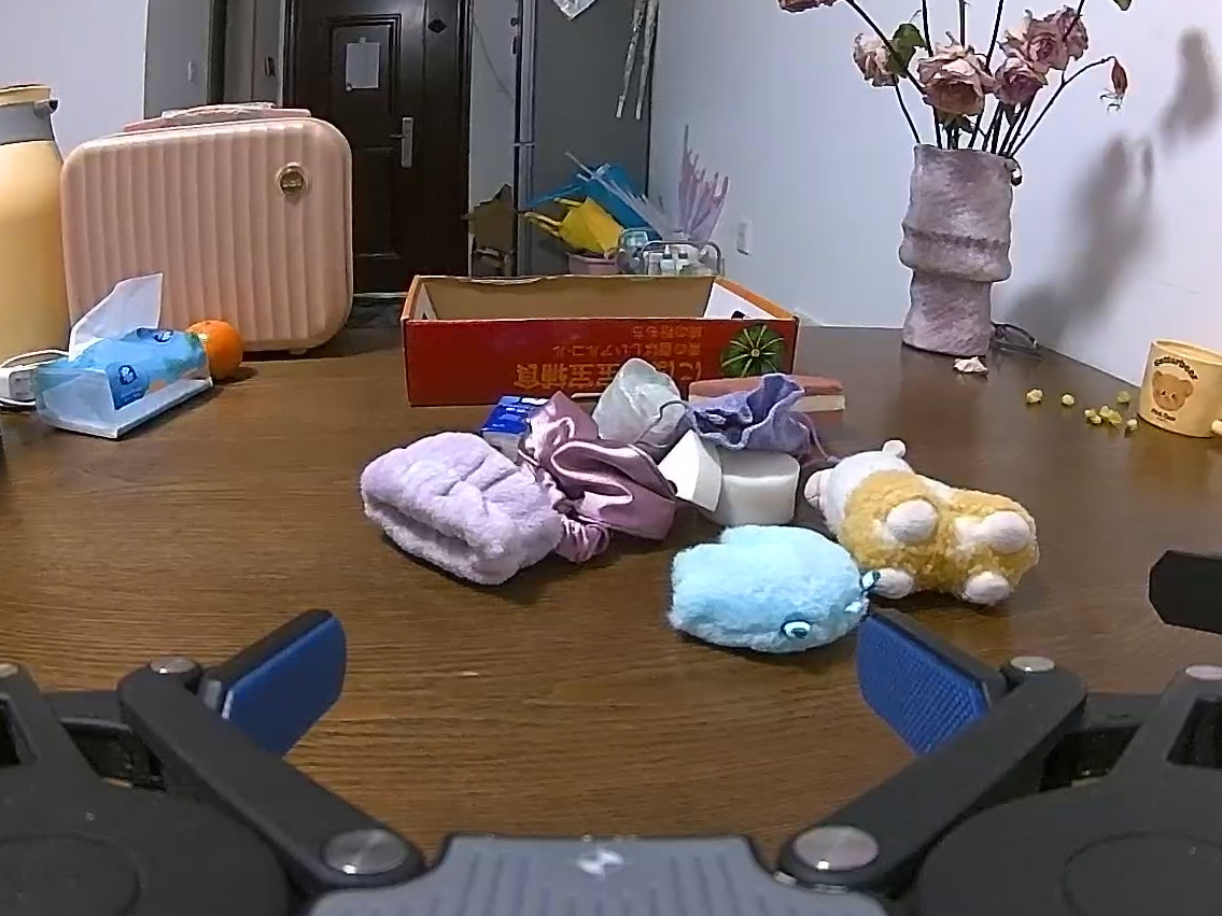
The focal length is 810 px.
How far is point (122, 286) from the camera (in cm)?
57.4
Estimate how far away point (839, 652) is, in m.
0.333
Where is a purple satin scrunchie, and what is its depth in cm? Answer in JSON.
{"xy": [605, 484], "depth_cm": 41.1}
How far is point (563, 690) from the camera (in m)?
0.307
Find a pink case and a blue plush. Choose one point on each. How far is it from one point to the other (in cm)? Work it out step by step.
Pink case: pixel (222, 198), depth ≈ 68.9 cm
Blue plush: pixel (772, 587), depth ≈ 32.4 cm
Offset across the image ≈ 51.7 cm
Depth offset = 68.9 − 32.4 = 36.5 cm
Total distance = √(offset across the image² + depth offset²) = √(51.7² + 36.5²) = 63.3 cm
